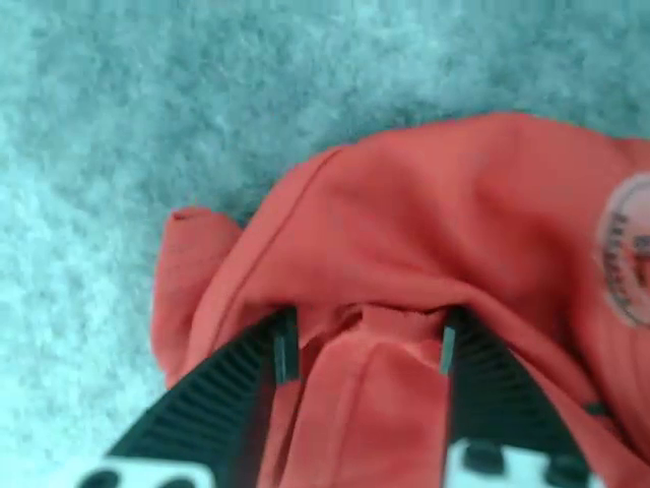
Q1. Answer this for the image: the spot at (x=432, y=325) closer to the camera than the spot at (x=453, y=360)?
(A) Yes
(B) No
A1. B

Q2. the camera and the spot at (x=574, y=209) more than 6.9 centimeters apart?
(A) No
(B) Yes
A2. B

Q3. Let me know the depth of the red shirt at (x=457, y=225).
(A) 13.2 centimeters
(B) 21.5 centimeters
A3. A

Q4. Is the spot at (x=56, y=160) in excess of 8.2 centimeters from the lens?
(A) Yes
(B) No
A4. A

